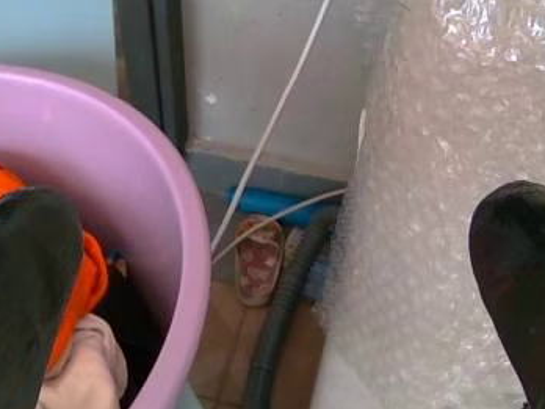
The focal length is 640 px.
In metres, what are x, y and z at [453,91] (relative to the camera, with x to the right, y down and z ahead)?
(0.070, -0.044, 0.250)

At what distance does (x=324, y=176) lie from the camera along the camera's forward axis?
3.320 feet

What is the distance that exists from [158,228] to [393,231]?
144 mm

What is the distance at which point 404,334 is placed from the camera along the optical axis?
0.336m

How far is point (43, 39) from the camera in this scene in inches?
18.54

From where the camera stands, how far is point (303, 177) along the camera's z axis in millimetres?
1014

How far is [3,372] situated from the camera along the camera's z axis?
0.237 feet

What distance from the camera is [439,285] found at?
1.007 ft

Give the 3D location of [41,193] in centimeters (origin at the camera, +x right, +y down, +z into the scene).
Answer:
(-3.5, -0.2, 9.5)

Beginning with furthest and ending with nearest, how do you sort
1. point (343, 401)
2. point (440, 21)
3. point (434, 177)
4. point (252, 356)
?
point (252, 356)
point (343, 401)
point (434, 177)
point (440, 21)

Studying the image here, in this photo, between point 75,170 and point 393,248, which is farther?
point 75,170

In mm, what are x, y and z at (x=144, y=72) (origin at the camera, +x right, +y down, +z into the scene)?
(-190, -195, 927)

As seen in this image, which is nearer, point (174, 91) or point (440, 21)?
point (440, 21)

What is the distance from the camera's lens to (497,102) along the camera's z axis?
0.243 meters

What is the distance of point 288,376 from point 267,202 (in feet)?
0.897

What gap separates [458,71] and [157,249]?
0.224m

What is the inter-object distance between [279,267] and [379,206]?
68.8cm

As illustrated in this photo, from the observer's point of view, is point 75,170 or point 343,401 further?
point 343,401

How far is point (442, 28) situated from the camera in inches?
9.45

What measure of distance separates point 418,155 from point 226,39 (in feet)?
2.244

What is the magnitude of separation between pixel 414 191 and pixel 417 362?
105 millimetres

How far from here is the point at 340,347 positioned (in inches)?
15.21

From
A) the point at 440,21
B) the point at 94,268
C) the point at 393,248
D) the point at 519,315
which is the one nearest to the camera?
the point at 519,315
